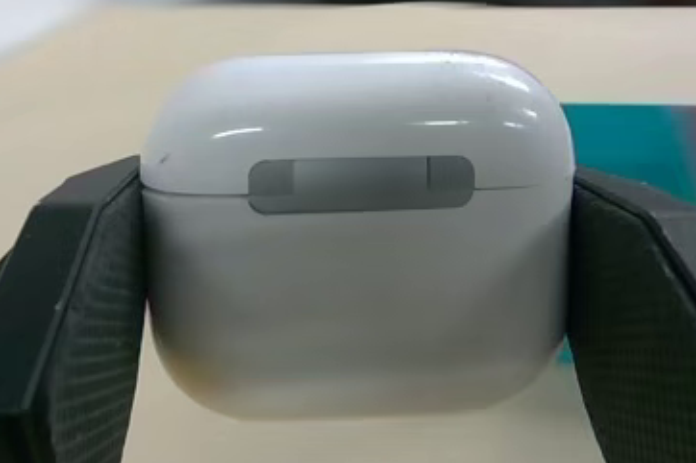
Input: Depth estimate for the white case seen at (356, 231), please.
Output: Roughly 8.6 cm.
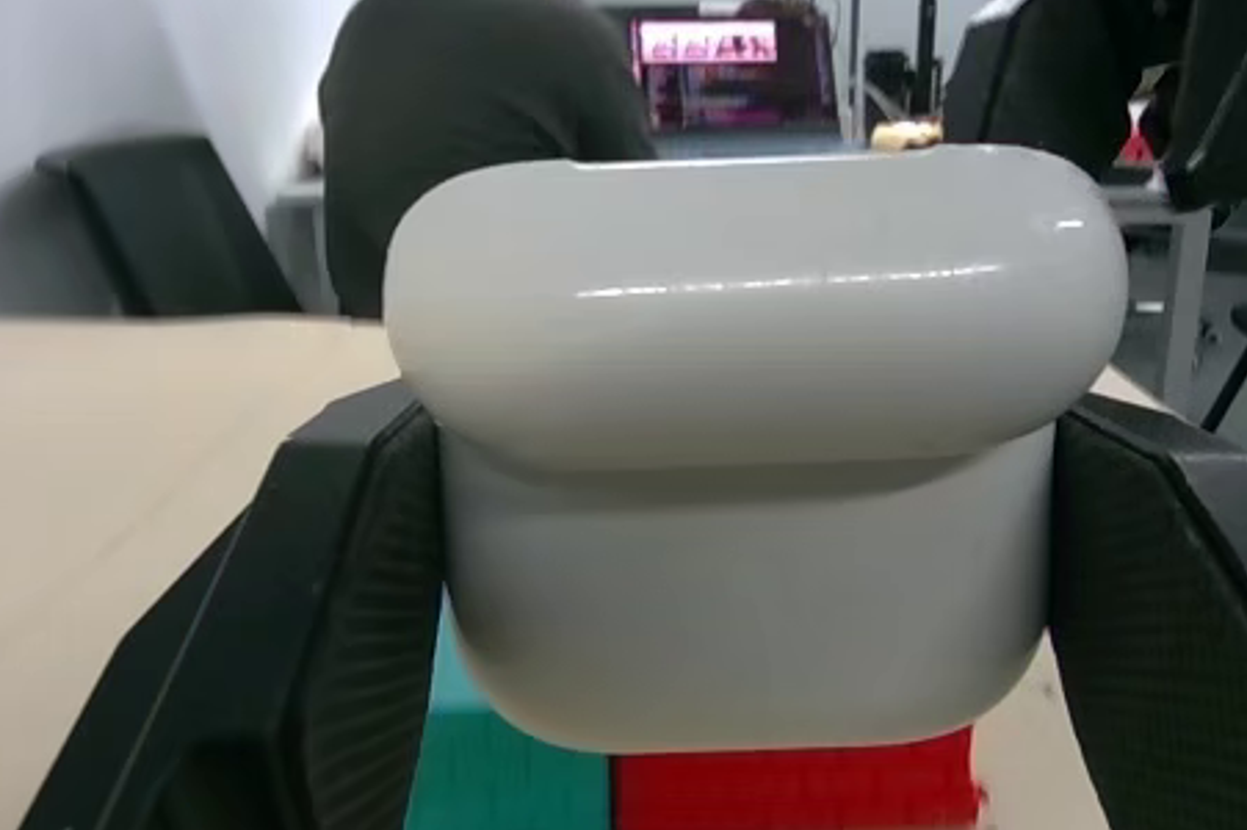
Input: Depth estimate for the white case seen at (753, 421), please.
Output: Roughly 7.7 cm.
